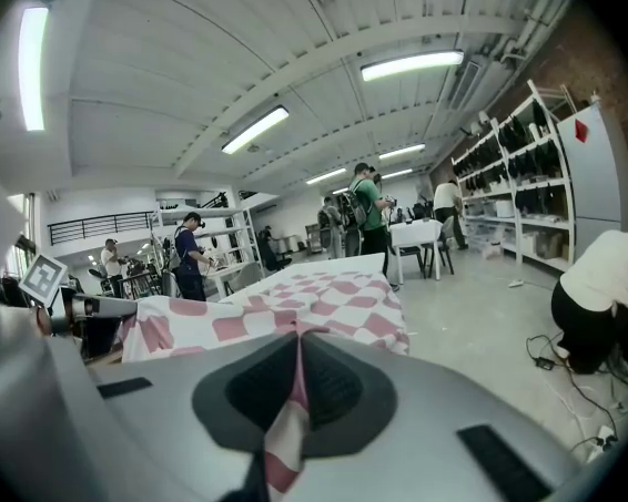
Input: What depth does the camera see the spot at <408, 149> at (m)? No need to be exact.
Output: 3.7
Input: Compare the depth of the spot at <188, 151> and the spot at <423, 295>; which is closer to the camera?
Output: spot at <423, 295>
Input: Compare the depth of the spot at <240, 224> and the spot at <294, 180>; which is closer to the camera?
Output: spot at <240, 224>
